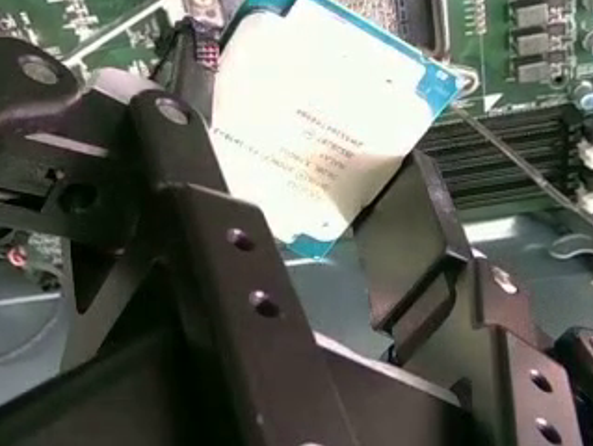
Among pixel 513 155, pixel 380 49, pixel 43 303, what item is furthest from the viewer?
pixel 43 303

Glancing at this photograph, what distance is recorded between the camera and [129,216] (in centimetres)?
11.0

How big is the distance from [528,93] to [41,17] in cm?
17.4

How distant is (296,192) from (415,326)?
42mm

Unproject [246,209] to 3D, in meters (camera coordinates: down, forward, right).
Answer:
(-0.002, 0.096, -0.007)

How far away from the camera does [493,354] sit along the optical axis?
103 millimetres

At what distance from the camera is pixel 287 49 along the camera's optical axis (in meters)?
0.141

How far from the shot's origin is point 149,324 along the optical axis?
0.093 meters

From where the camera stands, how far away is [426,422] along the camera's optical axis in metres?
0.092

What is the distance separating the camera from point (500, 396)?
0.094 m

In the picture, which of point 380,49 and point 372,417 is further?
point 380,49

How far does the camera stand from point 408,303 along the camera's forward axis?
140mm

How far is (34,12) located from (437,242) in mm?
175

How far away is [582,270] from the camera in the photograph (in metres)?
0.277

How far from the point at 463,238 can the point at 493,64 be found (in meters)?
0.140

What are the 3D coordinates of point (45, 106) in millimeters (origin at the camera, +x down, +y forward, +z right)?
(-16, 99, -35)

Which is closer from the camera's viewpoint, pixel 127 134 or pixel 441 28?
pixel 127 134

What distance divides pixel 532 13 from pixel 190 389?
0.205 m

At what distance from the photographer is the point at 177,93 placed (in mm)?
122

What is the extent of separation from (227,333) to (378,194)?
0.303ft

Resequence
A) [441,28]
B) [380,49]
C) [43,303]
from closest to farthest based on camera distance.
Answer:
1. [380,49]
2. [441,28]
3. [43,303]

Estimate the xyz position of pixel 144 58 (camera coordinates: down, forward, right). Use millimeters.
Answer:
(-58, 255, -54)

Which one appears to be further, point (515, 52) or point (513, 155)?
point (513, 155)
